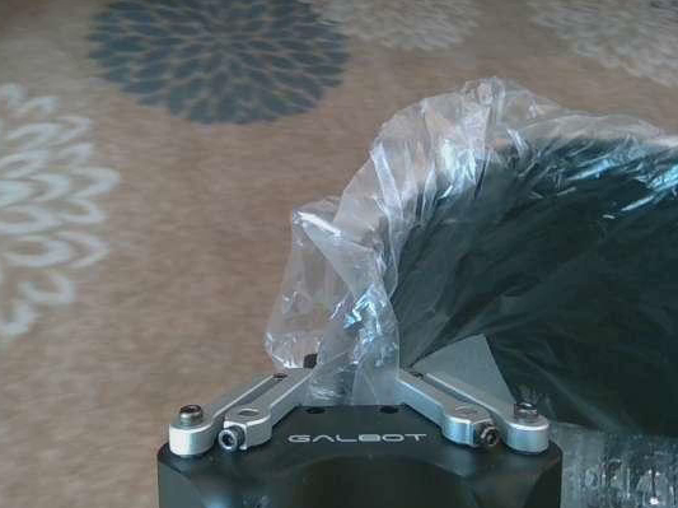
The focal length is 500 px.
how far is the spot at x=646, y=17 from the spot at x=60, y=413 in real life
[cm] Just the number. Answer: 122.4
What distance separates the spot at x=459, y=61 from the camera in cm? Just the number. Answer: 81.2
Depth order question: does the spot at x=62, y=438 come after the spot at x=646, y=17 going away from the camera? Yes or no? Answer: No.
